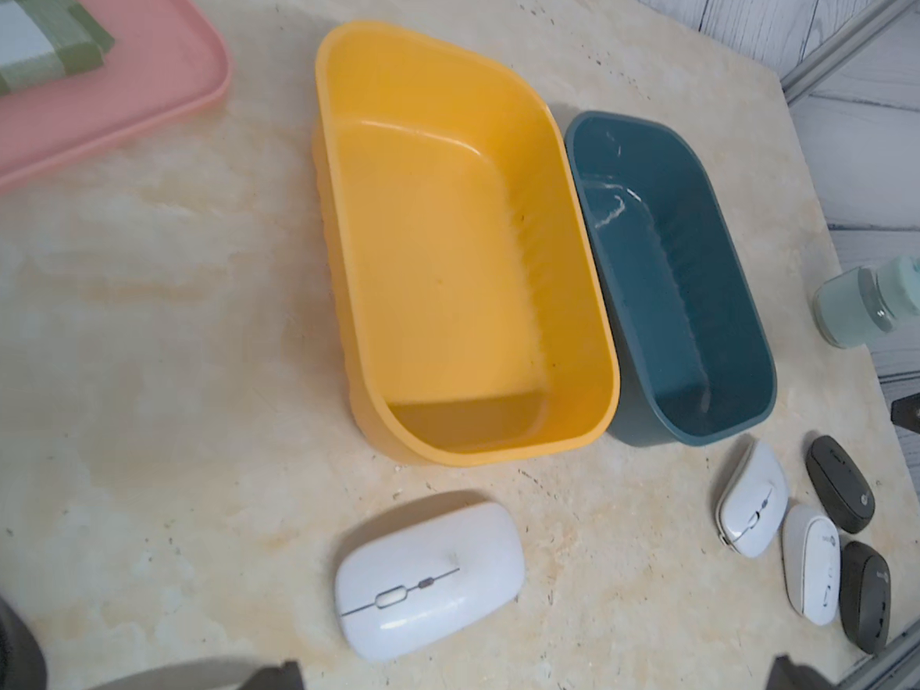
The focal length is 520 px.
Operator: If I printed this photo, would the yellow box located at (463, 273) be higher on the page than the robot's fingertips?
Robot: yes
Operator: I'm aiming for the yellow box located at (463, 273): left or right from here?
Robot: left
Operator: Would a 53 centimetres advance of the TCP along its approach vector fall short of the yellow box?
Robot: no
